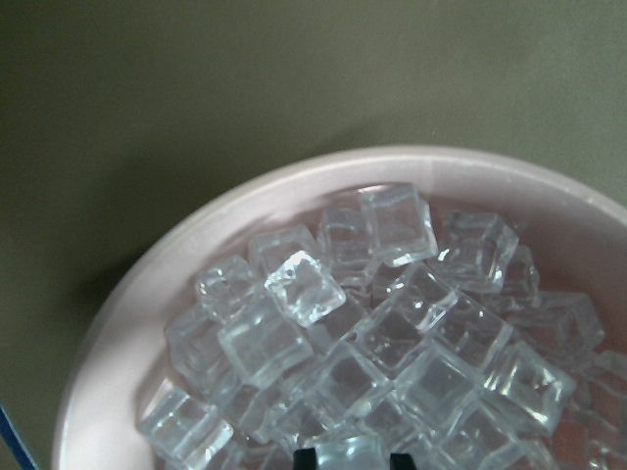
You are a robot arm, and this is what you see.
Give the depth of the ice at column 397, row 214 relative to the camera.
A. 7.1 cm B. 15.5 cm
B.
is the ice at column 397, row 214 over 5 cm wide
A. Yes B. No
B.
